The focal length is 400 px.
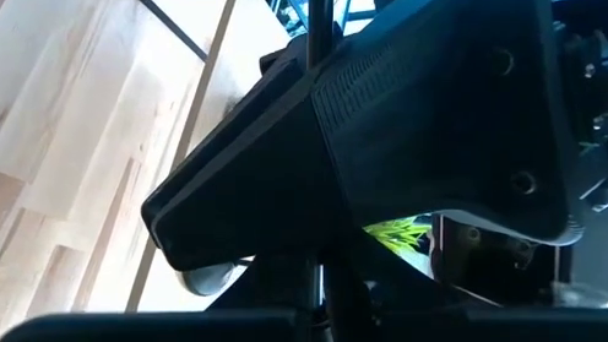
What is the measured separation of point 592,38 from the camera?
0.280ft

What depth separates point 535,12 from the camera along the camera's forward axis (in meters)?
0.075

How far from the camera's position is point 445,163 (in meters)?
0.088

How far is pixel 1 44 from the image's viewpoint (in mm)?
320

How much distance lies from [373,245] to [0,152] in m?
0.369

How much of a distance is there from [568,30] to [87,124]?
0.420 metres

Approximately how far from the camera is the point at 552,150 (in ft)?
0.269

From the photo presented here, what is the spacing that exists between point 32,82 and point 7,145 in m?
0.061

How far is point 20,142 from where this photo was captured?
1.113 ft

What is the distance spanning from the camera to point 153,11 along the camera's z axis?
0.469 meters

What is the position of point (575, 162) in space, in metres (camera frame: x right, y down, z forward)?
(0.057, -0.002, 0.086)

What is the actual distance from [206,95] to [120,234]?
0.216 meters

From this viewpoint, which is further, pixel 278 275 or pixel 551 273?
pixel 551 273

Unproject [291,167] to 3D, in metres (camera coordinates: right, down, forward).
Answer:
(-0.003, -0.001, 0.083)

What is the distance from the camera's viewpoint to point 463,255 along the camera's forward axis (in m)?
0.150

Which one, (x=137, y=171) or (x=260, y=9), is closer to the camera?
(x=260, y=9)

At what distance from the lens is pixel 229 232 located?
0.282 ft

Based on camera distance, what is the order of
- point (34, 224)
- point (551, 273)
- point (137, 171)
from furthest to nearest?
point (137, 171) → point (34, 224) → point (551, 273)

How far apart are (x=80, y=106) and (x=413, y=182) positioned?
400 mm

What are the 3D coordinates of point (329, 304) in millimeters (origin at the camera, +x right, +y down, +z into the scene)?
(5, 29, 89)

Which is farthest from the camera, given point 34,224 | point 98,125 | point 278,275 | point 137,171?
point 137,171

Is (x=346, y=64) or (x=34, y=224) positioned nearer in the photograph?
(x=346, y=64)

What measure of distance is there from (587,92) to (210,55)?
0.321 meters
